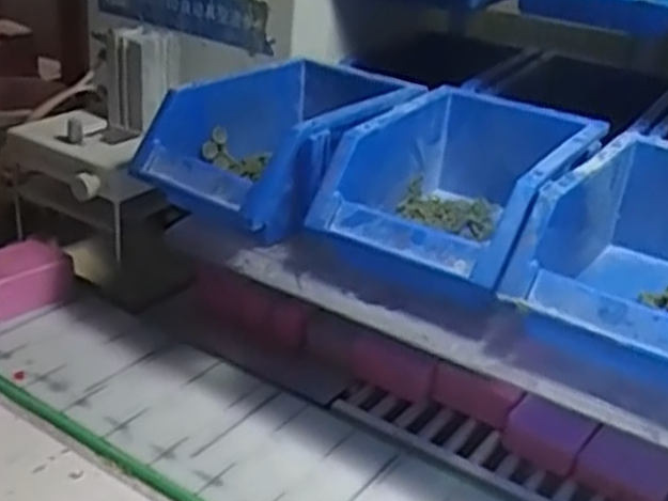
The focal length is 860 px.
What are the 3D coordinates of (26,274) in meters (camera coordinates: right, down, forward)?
(-0.231, 0.018, 0.632)

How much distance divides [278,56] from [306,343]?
231 millimetres

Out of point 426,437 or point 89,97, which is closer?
point 426,437

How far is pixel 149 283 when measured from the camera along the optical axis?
27.13 inches

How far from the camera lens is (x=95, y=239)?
2.496ft

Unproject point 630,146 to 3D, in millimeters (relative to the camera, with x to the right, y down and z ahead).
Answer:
(186, -65, 547)

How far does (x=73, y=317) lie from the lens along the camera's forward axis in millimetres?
631

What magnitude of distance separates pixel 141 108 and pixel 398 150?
9.62 inches

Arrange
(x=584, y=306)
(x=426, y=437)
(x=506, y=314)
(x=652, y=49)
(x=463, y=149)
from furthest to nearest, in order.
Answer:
(x=652, y=49), (x=463, y=149), (x=426, y=437), (x=506, y=314), (x=584, y=306)

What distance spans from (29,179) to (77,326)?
15.3 centimetres

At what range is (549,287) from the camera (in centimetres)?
44.6

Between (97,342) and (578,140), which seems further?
(97,342)

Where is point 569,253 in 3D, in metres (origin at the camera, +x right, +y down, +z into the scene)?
(0.135, 0.002, 0.500)

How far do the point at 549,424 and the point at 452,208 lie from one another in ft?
0.527

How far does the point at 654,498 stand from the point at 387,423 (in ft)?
0.548

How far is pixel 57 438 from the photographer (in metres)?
0.524

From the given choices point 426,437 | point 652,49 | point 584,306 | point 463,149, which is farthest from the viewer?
point 652,49

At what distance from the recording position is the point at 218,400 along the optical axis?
0.567m

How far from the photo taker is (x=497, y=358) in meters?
0.464

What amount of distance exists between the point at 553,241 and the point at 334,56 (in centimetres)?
29.0

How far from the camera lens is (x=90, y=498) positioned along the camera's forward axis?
48.9 cm

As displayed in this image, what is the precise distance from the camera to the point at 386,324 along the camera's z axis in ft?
1.627

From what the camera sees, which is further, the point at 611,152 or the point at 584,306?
the point at 611,152
